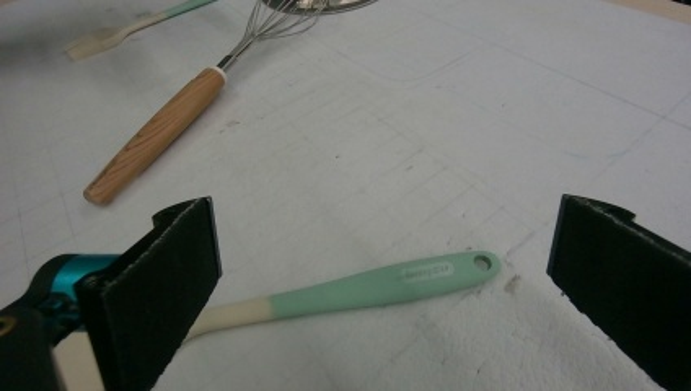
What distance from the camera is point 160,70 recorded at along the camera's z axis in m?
0.303

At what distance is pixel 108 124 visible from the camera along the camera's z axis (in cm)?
25.9

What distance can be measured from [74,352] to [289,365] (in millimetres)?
96

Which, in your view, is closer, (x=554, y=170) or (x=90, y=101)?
(x=554, y=170)

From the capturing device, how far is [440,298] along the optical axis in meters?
0.157

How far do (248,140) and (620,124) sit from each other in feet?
0.773

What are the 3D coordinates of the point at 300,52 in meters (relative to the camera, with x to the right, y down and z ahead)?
(-0.039, -0.122, 0.304)

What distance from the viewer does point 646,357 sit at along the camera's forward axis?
0.067 meters

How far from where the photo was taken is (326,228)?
0.609ft

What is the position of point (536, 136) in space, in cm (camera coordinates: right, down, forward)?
(11.8, -3.6, 21.8)

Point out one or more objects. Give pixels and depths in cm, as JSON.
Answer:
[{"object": "mint spatula handle", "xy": [383, 282], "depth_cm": 15.6}]

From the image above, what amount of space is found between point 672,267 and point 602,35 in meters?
0.306

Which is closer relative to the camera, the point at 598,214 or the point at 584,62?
the point at 598,214

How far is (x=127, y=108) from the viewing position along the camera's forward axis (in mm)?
271

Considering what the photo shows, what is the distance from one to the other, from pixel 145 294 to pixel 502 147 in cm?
20.5

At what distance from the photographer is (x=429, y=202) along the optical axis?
0.191 meters

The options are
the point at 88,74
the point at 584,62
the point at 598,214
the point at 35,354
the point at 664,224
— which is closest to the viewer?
the point at 35,354

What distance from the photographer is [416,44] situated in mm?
298
